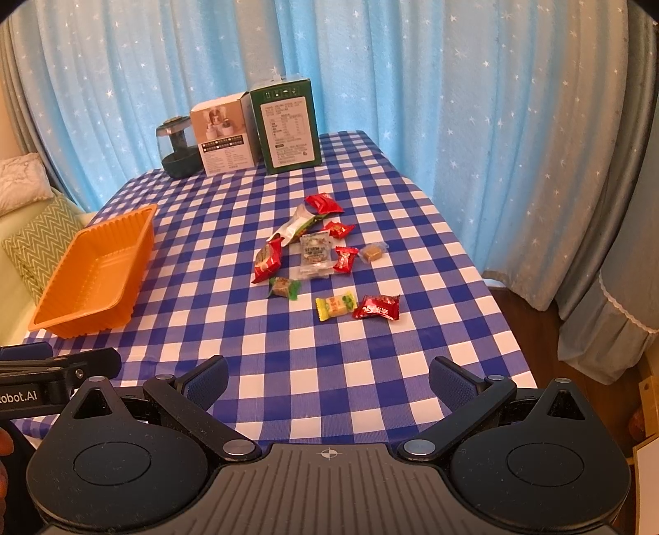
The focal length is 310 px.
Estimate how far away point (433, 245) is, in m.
0.432
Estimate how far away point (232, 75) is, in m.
0.836
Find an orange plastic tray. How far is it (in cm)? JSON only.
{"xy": [90, 294], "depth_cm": 44.3}
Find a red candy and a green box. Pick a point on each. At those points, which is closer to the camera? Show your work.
Red candy: pixel (374, 305), depth ≈ 34.7 cm
Green box: pixel (282, 105), depth ≈ 55.8 cm
Compare the depths: 34.7 < 55.8
Closer to the camera: red candy
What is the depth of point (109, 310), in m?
0.327
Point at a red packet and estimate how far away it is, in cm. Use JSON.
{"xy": [268, 259], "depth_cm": 40.1}
